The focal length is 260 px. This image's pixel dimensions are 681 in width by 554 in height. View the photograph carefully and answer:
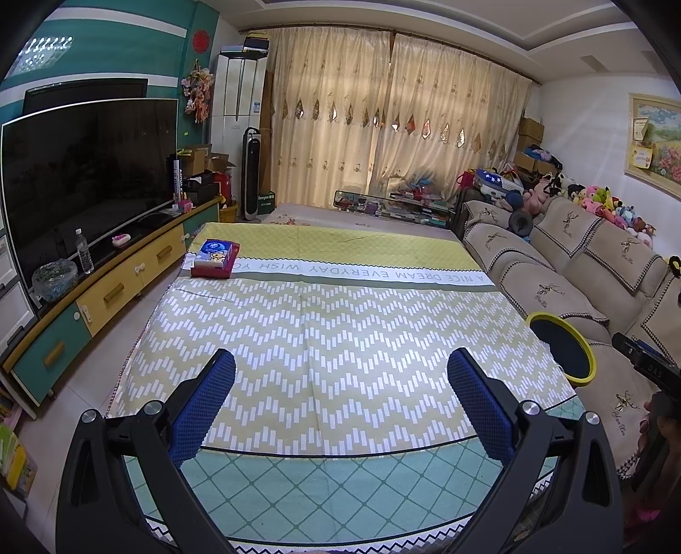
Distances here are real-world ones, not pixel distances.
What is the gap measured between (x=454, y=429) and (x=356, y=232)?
0.436m

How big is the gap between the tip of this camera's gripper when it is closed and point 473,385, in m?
0.070

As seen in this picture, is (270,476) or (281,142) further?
(281,142)

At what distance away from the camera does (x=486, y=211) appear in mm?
1965

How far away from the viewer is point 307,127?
2.509 m

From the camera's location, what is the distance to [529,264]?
1.304 metres

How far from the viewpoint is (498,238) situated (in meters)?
1.654

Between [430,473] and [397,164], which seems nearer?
[430,473]

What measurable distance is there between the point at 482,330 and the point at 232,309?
371 millimetres

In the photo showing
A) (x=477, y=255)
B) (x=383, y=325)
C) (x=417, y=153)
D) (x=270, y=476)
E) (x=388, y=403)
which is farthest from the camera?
(x=417, y=153)

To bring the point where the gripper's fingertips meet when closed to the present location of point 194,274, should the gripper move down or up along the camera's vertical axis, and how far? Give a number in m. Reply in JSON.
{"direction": "up", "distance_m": 0.047}

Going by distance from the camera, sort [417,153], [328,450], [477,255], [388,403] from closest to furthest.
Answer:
1. [328,450]
2. [388,403]
3. [477,255]
4. [417,153]

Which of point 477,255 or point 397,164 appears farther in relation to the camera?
point 397,164

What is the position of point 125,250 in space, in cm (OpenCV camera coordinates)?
(-116.3, -17.2, 108.7)

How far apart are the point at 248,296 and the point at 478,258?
191.1 cm

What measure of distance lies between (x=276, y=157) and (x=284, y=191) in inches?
16.67

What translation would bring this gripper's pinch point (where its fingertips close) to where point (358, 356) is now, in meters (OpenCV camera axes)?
(0.025, 0.050, 0.162)

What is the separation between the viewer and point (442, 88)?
6.846ft

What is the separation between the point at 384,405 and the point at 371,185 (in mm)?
2935

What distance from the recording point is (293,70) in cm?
215.2

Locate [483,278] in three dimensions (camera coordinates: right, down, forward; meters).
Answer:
(0.319, -0.009, 0.507)

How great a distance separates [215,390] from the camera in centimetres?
8.6

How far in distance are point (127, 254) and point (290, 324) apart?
1374 mm

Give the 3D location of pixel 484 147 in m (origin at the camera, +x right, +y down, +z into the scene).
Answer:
(1.673, -1.528, 2.342)

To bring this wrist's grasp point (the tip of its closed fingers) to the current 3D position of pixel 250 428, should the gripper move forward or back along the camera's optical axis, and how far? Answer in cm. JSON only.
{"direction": "forward", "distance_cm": 6.8}

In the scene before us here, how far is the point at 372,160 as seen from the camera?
274.1cm

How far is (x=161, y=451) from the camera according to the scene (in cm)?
4.5
